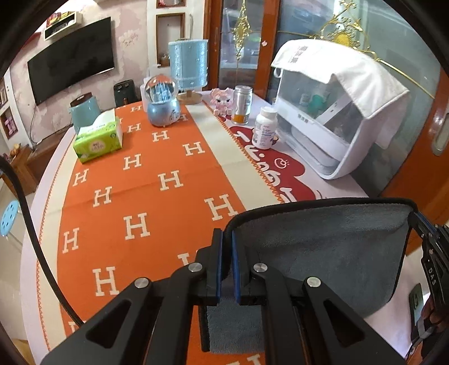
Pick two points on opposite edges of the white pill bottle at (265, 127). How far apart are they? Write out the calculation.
Real size ~ 5.0 cm
Edges: (254, 126), (276, 129)
Size in pixels = sqrt((276 - 254)**2 + (129 - 126)**2) = 22 px
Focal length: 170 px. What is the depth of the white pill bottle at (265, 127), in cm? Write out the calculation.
Distance from the camera = focal length * real size / size in pixels = 170 * 5.0 / 22 = 38.6 cm
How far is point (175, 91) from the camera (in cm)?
42.1
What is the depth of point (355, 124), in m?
0.233
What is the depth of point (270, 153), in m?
0.407
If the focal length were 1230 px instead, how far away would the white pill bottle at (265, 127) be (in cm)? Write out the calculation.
Distance from the camera = focal length * real size / size in pixels = 1230 * 5.0 / 22 = 279.5 cm
